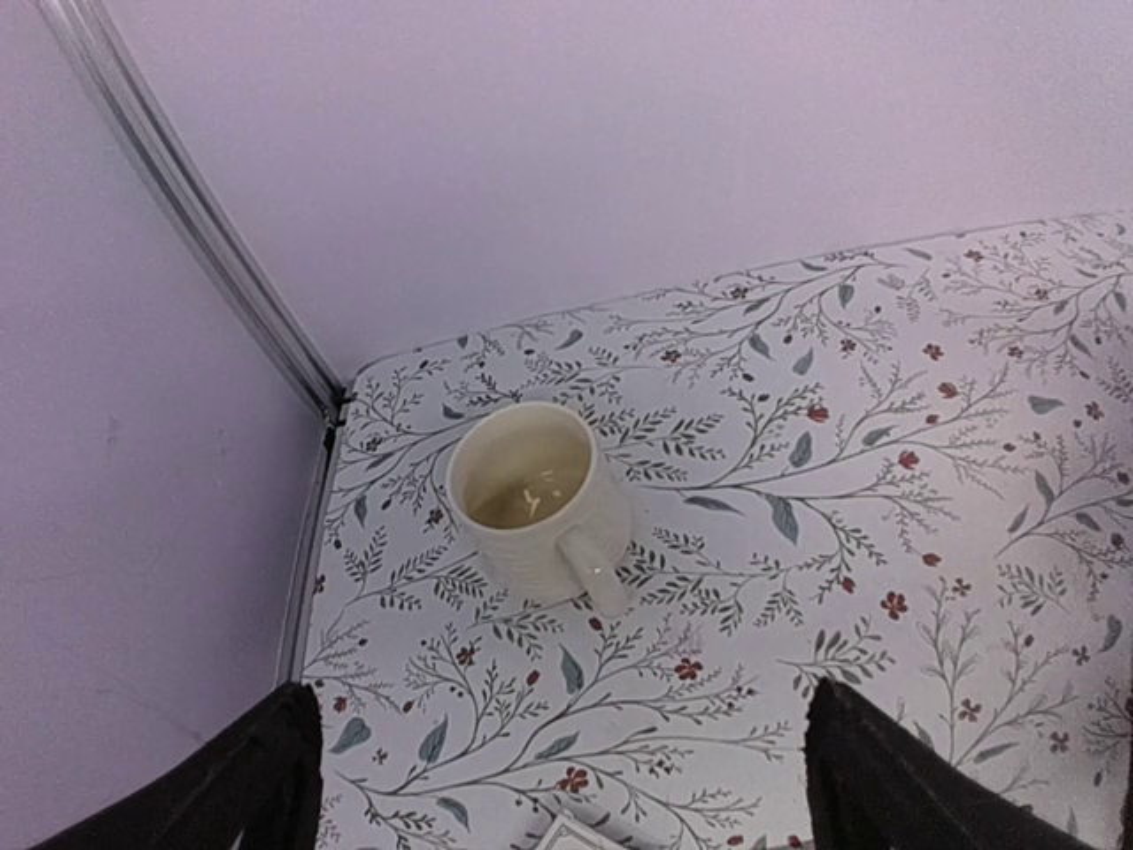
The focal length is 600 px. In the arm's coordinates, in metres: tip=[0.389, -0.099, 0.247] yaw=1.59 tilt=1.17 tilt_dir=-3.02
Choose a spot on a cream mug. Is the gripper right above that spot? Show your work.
Cream mug: at (533, 487)
Where the gripper would land: (670, 805)
Gap right in the image: about -0.073 m
Gap up in the image: about 0.202 m
Image right, in the arm's axes = (cos(yaw), sin(yaw)) = (cos(1.59), sin(1.59)) = (-0.019, 1.000)
Image up, in the arm's axes = (-sin(yaw), cos(yaw)) = (-1.000, -0.019)
Move = gap right * image right + gap up * image up = -0.073 * (-0.019, 1.000) + 0.202 * (-1.000, -0.019) = (-0.201, -0.077) m
Target = tip + move = (0.389, -0.099) + (-0.201, -0.077) = (0.188, -0.176) m
Length of the move = sqrt((-0.201)^2 + (-0.077)^2) = 0.215 m
Lined up (within 0.02 m)? 0.215 >= 0.02, so no
